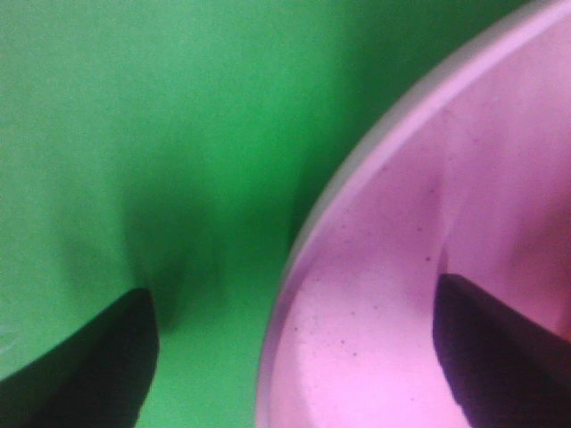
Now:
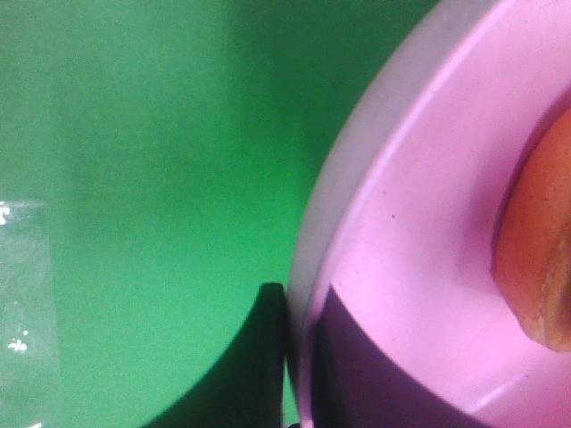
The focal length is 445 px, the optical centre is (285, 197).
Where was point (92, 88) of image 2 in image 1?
[14, 215]
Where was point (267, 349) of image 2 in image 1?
on the gripper
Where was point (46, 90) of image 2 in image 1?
out of view
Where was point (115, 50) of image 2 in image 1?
[36, 163]
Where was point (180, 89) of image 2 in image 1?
[139, 205]
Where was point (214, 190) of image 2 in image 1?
[206, 329]
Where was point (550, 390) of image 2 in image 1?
out of view
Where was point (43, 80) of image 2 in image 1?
out of view
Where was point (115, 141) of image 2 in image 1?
[57, 277]
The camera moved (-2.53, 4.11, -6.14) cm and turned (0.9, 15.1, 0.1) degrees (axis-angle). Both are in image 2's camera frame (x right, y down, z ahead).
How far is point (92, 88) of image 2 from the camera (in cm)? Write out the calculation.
Match in image 1: (14, 215)
Lens distortion: small
Corrected for the turn = (14, 215) rotated by (-0.9, -15.1, -0.1) degrees = (-183, 228)
Disparity in x = -183 − 92 = -275 px
Pixels from centre = -183 − 285 = -468 px
Depth = (focal length × move right − pixels from centre × move ahead) / disparity = (445 × (-2.53) − (-468) × (-6.14)) / (-275) = (-1125.85 − 2873.52) / (-275) = -3999.37 / (-275) = 14.5 cm
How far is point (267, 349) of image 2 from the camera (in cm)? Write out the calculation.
Match in image 1: it moves with the camera, so can't triangulate
Estimated depth ≈ 8.3 cm
